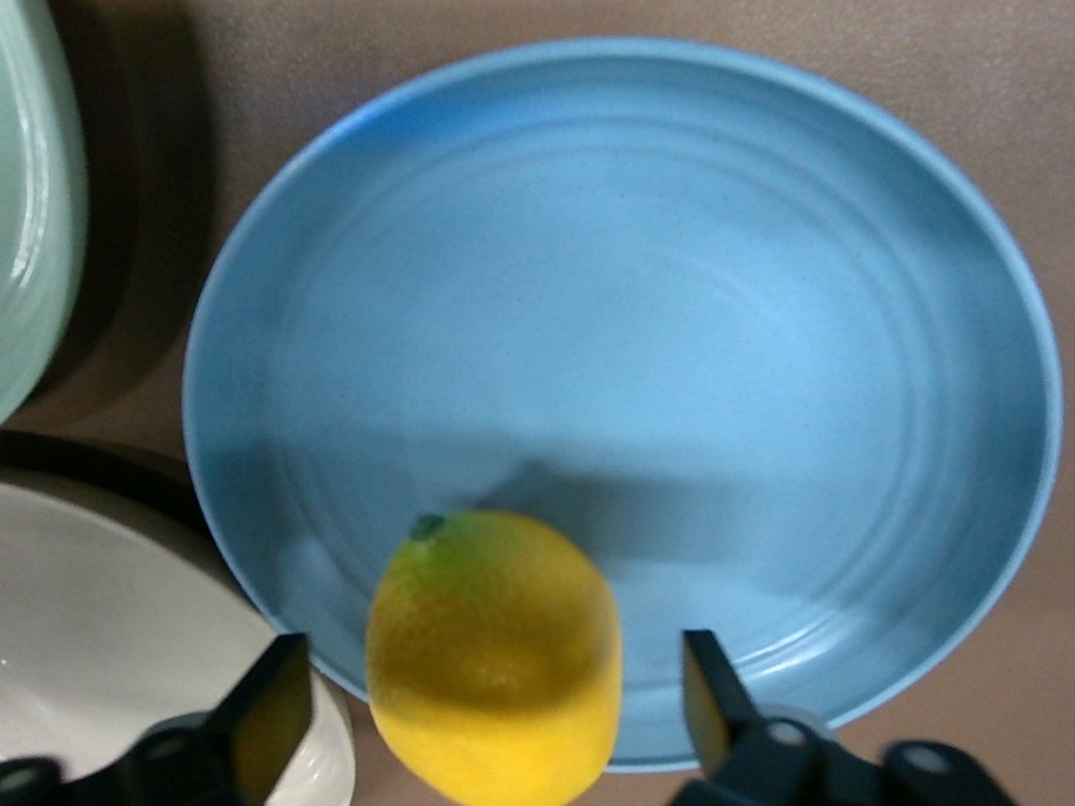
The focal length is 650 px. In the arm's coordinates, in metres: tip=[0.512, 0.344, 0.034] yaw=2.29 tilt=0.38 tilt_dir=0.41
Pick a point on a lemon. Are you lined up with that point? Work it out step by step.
Lemon: pixel (494, 657)
Where the gripper would land: (499, 642)
Error right in the picture ≈ 0.002 m
Error up in the picture ≈ 0.011 m, after correcting for the viewing angle (in raw pixels, the point is below the landing spot)
Picture right, in the arm's axes = (cos(yaw), sin(yaw)) = (cos(2.29), sin(2.29)) = (-0.659, 0.752)
Picture up, in the arm's axes = (-sin(yaw), cos(yaw)) = (-0.752, -0.659)
Move = error right × picture right + error up × picture up = 0.002 × (-0.659, 0.752) + 0.011 × (-0.752, -0.659) = (-0.010, -0.006) m
Goal = tip + move = (0.512, 0.344) + (-0.010, -0.006) = (0.502, 0.338) m
Distance to move = √((-0.010)² + (-0.006)²) = 0.012 m
Lined up (within 0.02 m)? 0.012 < 0.02, so yes
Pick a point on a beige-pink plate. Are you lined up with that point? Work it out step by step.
Beige-pink plate: pixel (99, 647)
Where the gripper would land: (499, 642)
Error right in the picture ≈ -0.156 m
Error up in the picture ≈ -0.056 m
Picture right, in the arm's axes = (cos(yaw), sin(yaw)) = (cos(2.29), sin(2.29)) = (-0.659, 0.752)
Picture up, in the arm's axes = (-sin(yaw), cos(yaw)) = (-0.752, -0.659)
Move = error right × picture right + error up × picture up = -0.156 × (-0.659, 0.752) + (-0.056) × (-0.752, -0.659) = (0.145, -0.080) m
Goal = tip + move = (0.512, 0.344) + (0.145, -0.080) = (0.657, 0.264) m
Distance to move = √(0.145² + (-0.080)²) = 0.166 m
Lined up (within 0.02 m)? 0.166 ≥ 0.02, so no
